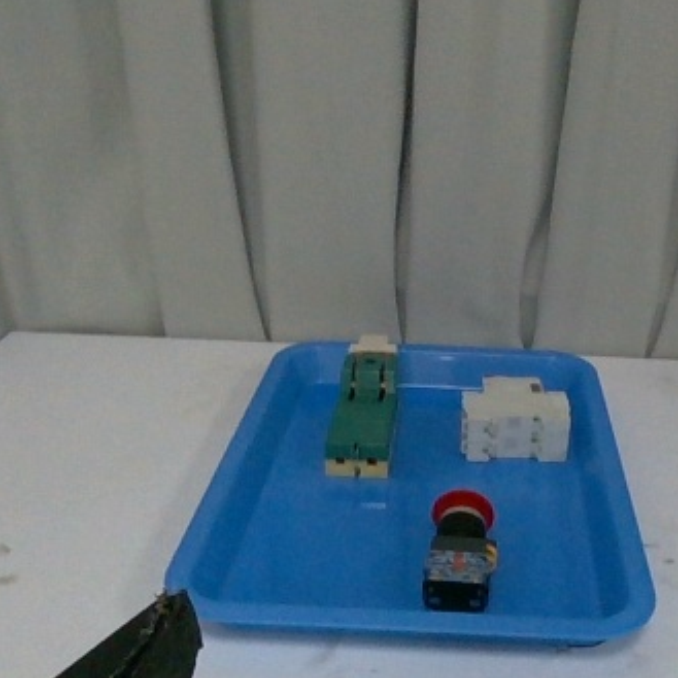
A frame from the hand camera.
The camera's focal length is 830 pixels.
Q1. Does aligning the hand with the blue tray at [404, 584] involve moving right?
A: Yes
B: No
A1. B

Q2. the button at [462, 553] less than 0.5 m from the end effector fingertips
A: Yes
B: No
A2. A

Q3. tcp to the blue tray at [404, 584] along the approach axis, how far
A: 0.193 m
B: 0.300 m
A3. B

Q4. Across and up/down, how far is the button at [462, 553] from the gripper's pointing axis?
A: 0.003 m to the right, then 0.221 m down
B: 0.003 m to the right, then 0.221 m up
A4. A

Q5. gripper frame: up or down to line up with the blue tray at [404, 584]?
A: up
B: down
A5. B

